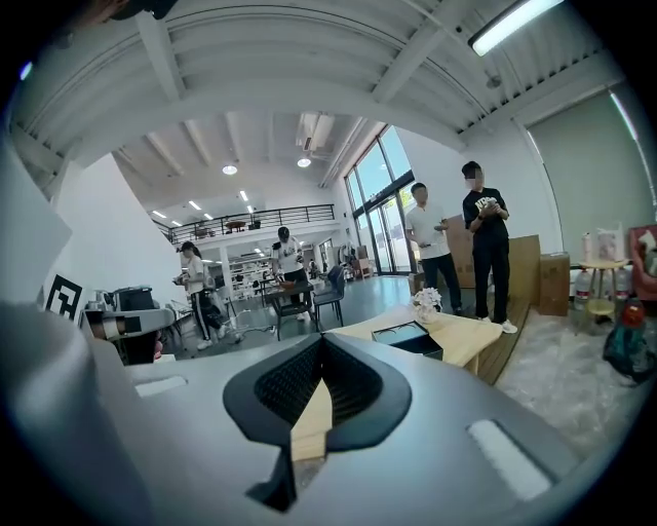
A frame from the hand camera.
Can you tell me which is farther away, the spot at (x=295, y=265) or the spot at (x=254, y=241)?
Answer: The spot at (x=254, y=241)
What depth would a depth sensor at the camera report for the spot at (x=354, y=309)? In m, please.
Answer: 2.60 meters
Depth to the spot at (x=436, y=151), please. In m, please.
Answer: 2.23 meters
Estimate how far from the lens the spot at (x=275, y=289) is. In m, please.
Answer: 2.02 meters
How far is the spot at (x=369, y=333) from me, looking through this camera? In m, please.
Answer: 0.83 meters
